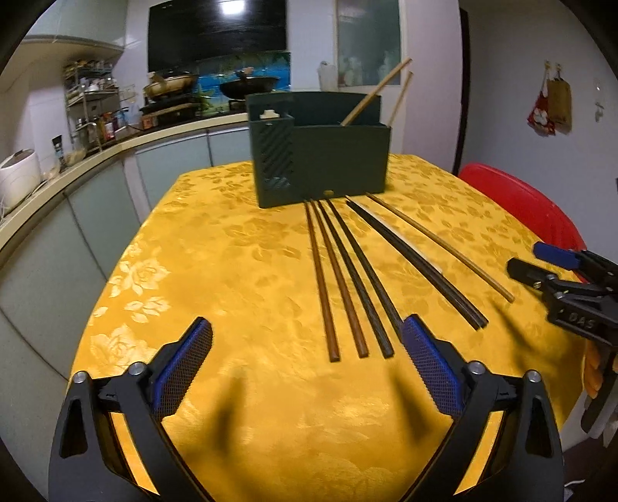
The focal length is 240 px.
The offset in depth of the point at (472,323) relative to the point at (377,448) is 63 mm.
The offset in depth of the point at (299,296) relative to the point at (329,407) is 77 mm.
The offset in depth of the point at (138,145) relative to the point at (286,116) is 515 mm.
Straight-line distance, the point at (329,407) to the point at (286,116): 306 mm.
